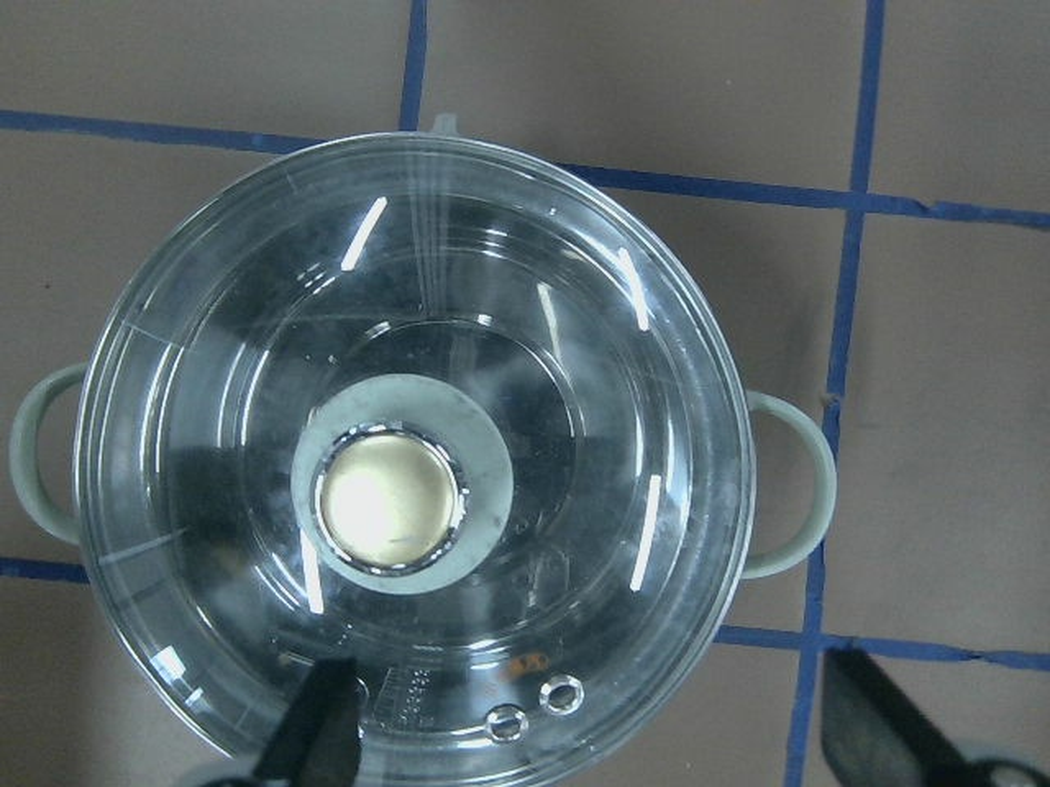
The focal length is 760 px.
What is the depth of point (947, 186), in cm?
40.6
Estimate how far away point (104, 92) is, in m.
0.399
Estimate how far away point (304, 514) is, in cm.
23.5
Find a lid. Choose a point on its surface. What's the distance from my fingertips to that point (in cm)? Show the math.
Where the fingertips would meet: pixel (586, 673), depth ≈ 16.0 cm
Lid: pixel (414, 413), depth ≈ 23.6 cm
Ahead = object depth - fingertip depth = 23.6 - 16.0 = 7.6 cm
Right of the fingertips ≈ -4.8 cm
Down from the fingertips ≈ -5.2 cm
Straight-line distance = √(ahead² + right² + down²) = √(7.6² + (-4.8)² + (-5.2)²) = 10.4 cm
